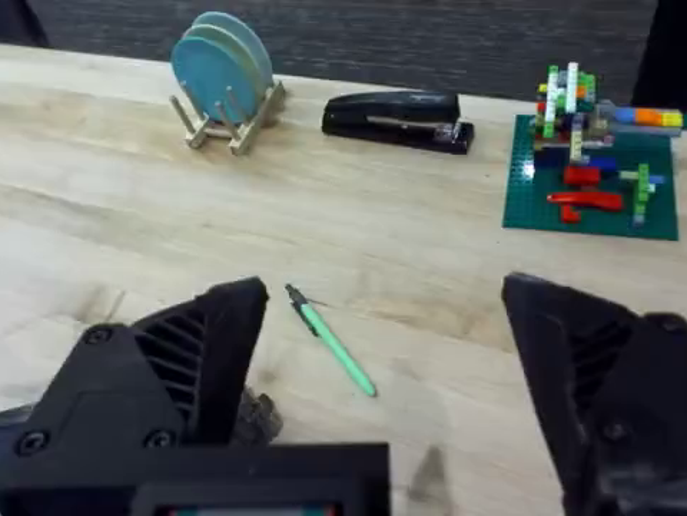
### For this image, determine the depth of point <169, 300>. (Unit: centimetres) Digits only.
56.2

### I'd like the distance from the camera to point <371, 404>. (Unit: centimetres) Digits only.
44.8

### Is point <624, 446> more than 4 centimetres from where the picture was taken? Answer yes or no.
Yes.

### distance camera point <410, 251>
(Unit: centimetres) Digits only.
52.5

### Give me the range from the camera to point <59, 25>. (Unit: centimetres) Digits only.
303.5

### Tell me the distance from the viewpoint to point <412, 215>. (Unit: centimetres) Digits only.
54.8

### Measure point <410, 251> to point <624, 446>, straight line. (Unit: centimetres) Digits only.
42.7

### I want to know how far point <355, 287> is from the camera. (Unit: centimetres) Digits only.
51.7

